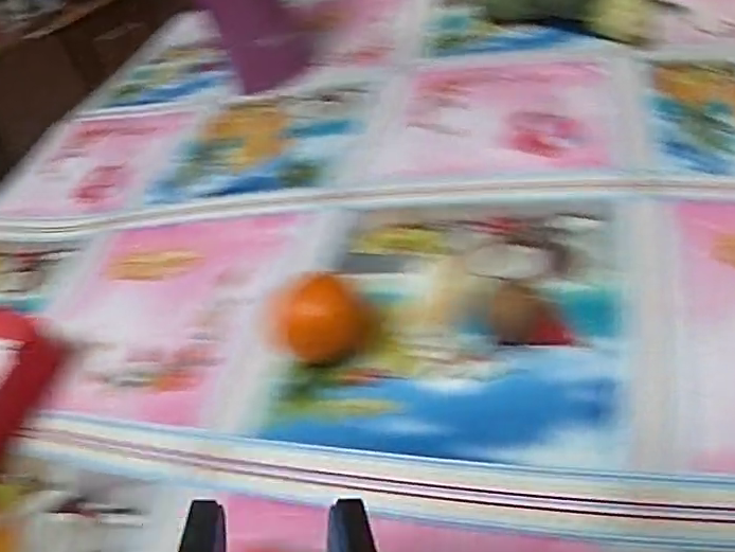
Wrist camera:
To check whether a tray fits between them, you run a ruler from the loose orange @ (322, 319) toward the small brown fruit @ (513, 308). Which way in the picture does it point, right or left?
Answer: right
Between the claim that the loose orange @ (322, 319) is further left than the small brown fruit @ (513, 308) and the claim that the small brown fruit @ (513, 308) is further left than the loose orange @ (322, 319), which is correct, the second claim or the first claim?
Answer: the first claim
